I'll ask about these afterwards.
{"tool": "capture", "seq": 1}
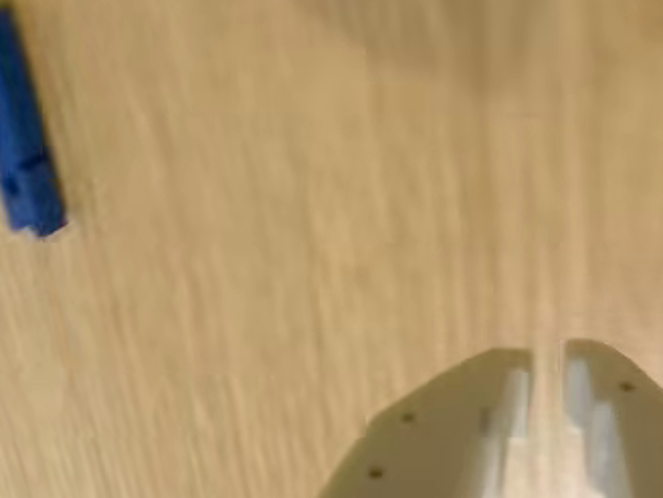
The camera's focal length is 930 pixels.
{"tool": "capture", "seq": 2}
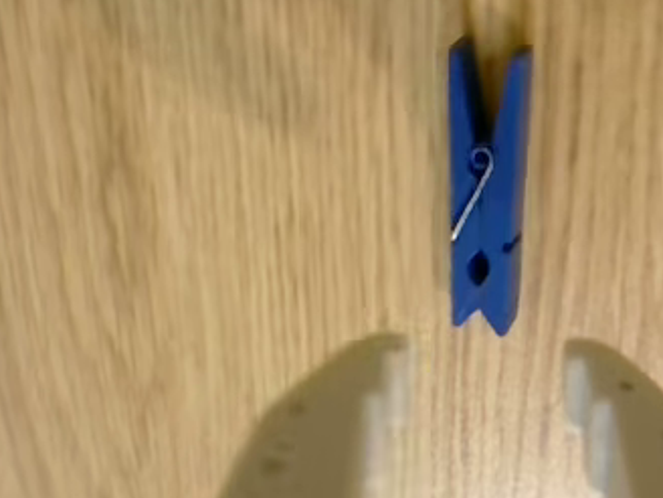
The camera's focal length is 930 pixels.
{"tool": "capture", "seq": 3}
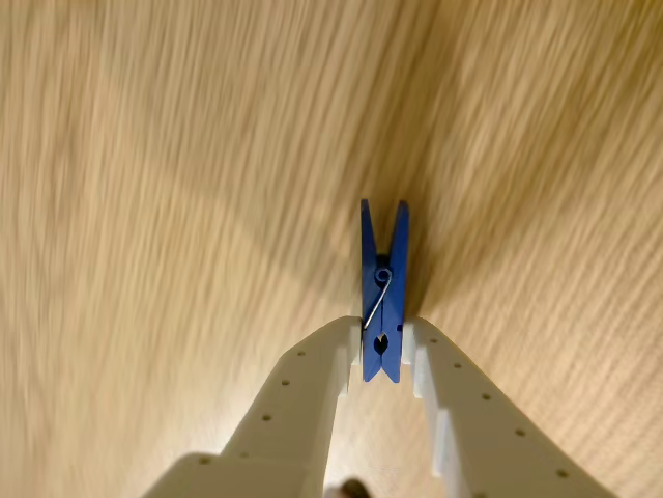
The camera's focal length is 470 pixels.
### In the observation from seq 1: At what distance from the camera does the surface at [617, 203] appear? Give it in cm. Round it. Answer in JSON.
{"result_cm": 16}

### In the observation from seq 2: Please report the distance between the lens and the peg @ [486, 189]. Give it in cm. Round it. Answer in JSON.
{"result_cm": 15}

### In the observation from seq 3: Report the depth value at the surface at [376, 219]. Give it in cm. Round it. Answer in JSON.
{"result_cm": 12}

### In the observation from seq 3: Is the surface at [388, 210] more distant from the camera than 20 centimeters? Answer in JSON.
{"result": false}

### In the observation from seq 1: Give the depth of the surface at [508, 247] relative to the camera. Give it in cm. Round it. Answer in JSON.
{"result_cm": 17}

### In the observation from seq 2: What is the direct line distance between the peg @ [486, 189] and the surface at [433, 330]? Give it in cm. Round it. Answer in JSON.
{"result_cm": 3}

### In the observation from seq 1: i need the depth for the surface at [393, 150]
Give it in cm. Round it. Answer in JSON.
{"result_cm": 16}

